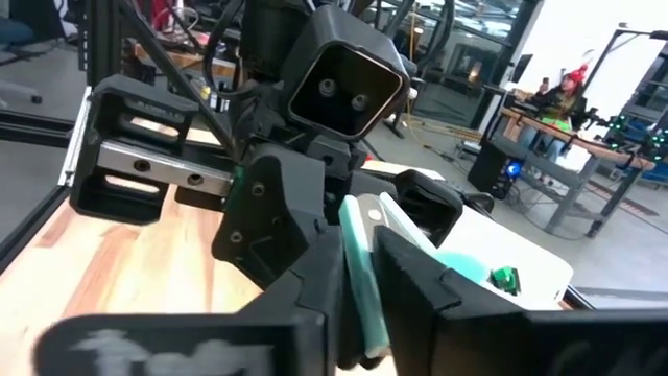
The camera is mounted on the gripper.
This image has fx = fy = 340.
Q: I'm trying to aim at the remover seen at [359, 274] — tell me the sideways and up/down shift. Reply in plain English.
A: The offset is 0.3 cm to the left and 0.3 cm down.
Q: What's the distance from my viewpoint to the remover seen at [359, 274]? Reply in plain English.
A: Estimated at 9.9 cm.
